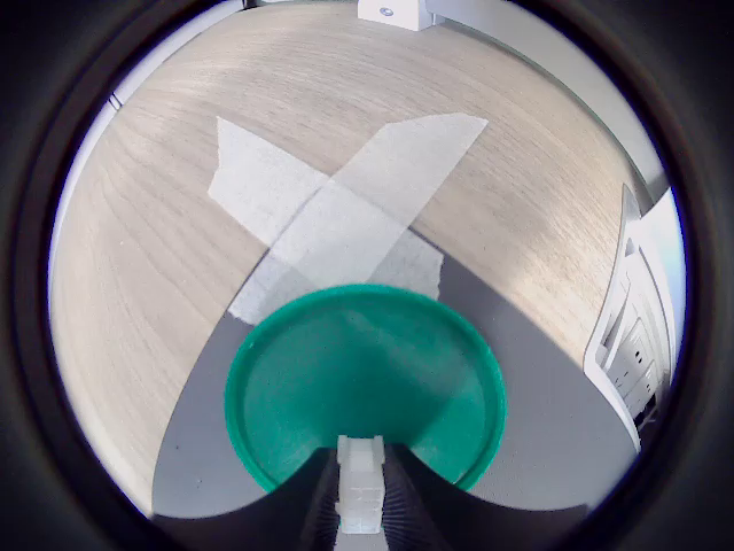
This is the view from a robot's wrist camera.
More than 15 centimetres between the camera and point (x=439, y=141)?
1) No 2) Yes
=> 1)
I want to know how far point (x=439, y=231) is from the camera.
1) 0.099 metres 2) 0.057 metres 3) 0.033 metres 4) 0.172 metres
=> 1)
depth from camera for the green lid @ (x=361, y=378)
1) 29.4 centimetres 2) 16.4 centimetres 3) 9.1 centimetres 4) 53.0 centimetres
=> 3)
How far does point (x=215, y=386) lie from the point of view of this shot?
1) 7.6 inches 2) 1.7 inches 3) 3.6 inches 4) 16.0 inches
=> 3)
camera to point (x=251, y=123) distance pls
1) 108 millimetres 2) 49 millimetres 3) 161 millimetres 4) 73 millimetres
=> 1)
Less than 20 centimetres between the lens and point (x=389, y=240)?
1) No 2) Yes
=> 2)
